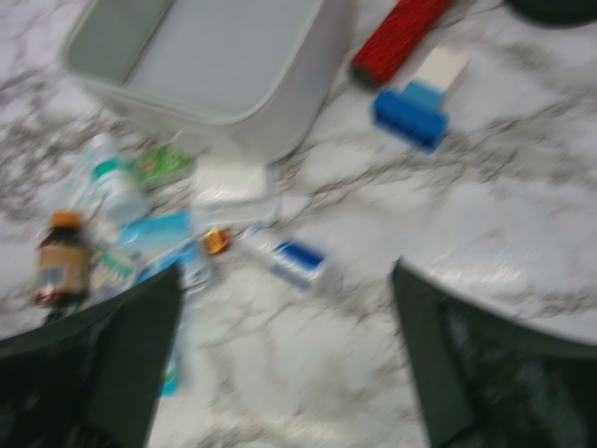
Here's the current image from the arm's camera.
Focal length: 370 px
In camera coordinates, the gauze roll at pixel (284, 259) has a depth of 12 inches.
